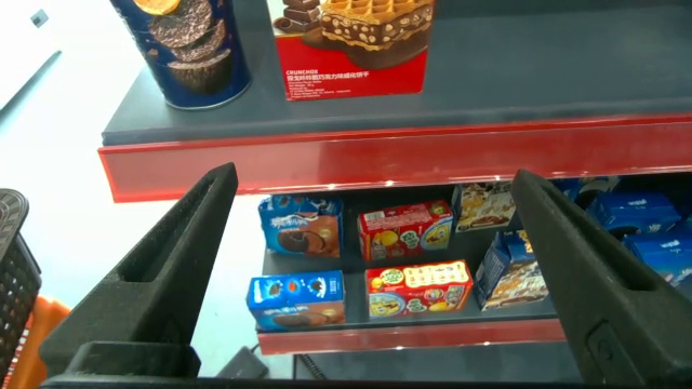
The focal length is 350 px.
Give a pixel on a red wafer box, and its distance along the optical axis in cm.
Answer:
(350, 44), 22.1 cm

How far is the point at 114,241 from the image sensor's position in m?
1.37

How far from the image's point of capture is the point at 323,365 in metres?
0.90

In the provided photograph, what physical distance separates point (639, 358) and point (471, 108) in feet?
0.63

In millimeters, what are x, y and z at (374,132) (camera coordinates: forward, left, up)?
(233, -18, 45)

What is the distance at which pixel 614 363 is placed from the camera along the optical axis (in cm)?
7.8

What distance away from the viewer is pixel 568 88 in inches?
9.65

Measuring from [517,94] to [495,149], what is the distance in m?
0.04

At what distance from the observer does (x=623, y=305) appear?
0.08 metres

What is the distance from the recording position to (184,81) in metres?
0.24

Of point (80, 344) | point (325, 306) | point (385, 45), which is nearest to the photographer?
point (80, 344)

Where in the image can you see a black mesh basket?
(13,270)

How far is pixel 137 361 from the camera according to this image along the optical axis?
65 millimetres

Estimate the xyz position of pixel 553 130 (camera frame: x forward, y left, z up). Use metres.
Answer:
(0.234, -0.136, 0.046)

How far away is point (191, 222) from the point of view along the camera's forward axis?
9.7 cm

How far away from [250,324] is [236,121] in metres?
0.96

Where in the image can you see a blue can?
[184,49]

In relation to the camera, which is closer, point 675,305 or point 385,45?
point 675,305

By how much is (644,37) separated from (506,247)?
0.874 ft
